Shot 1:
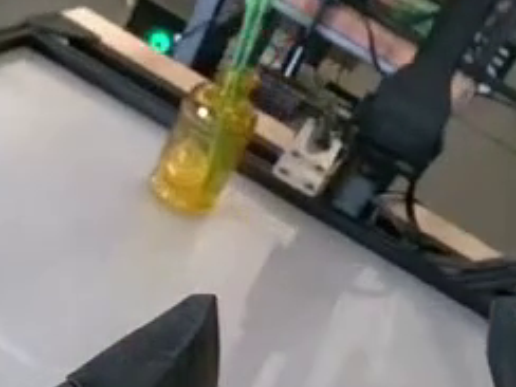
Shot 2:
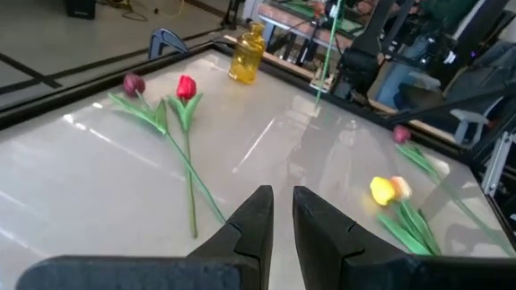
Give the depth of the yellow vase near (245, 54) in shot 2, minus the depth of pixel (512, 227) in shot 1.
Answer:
-2646 mm
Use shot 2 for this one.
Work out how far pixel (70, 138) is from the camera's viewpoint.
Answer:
366 mm
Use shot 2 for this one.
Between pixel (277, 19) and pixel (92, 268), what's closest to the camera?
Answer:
pixel (92, 268)
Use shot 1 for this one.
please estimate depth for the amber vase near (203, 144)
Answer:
564 mm
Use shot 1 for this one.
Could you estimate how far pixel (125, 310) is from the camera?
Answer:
463 mm
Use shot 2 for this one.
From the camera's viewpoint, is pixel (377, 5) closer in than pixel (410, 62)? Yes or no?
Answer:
yes
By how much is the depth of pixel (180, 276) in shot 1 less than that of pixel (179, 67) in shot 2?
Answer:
113 mm
